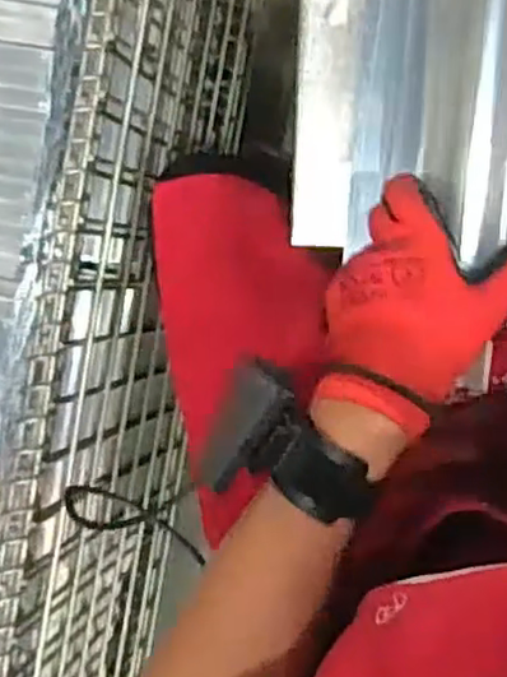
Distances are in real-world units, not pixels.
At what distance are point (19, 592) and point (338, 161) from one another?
433 millimetres

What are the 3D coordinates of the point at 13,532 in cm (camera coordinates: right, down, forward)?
(-18.8, 15.5, 69.9)

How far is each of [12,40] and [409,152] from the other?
811 mm

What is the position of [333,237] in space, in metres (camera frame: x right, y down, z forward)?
(0.058, -0.072, 0.582)

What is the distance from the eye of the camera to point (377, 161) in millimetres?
563

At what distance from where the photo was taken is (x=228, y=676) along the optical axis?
1.316 ft

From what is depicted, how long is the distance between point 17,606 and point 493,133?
1.753 ft

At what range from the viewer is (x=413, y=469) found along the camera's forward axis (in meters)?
0.489

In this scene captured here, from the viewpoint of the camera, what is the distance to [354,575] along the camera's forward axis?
0.432m

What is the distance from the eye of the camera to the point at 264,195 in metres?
0.629

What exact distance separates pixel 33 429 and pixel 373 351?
0.367m

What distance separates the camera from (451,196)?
0.456 metres

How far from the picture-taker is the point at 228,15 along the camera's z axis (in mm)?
900

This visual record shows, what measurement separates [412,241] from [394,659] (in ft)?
0.722

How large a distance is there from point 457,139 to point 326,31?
171mm

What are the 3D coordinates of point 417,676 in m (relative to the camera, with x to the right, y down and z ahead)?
(0.053, 0.108, 0.262)

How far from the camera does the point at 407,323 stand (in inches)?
16.22

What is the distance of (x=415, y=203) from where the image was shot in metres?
0.436
